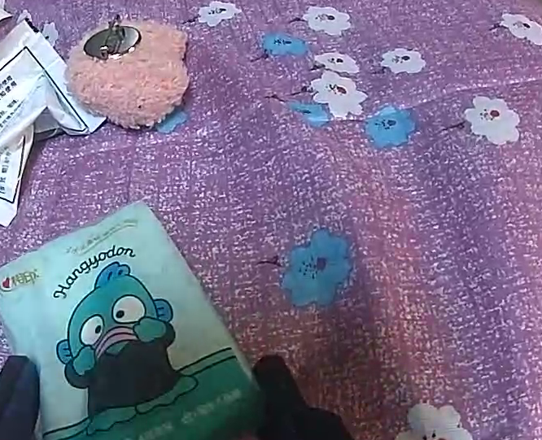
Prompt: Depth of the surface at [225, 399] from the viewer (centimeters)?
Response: 10.5 cm or so.

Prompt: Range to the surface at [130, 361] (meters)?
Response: The camera is 0.107 m from the surface at [130, 361].

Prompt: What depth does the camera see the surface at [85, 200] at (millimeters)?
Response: Looks like 168 mm.

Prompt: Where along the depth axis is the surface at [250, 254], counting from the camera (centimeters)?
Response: It's roughly 14.9 cm from the lens.

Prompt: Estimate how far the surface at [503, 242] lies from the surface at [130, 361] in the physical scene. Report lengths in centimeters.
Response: 11.1 cm or so.

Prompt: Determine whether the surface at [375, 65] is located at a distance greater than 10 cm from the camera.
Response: yes

